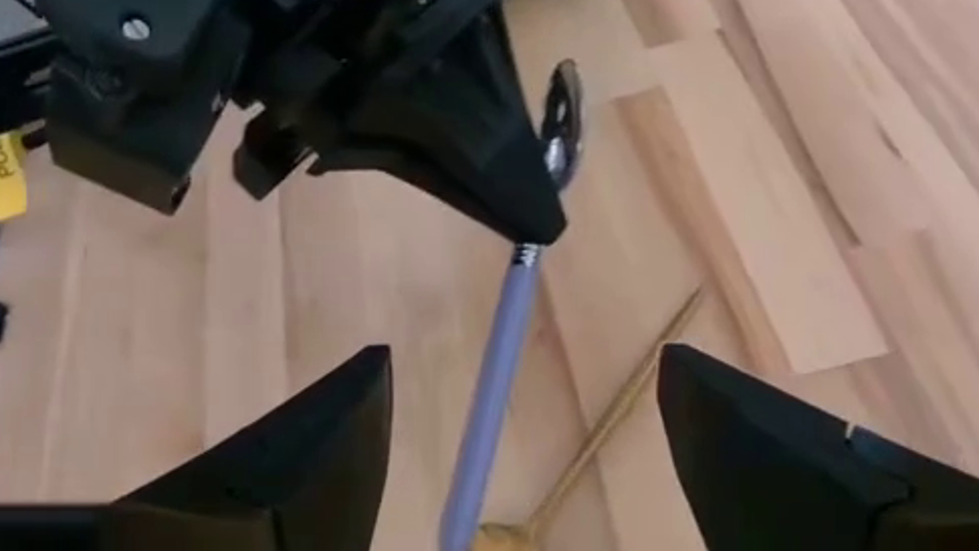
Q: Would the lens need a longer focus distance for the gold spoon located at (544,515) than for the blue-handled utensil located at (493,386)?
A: yes
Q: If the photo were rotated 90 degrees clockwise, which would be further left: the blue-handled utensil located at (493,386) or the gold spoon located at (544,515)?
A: the gold spoon
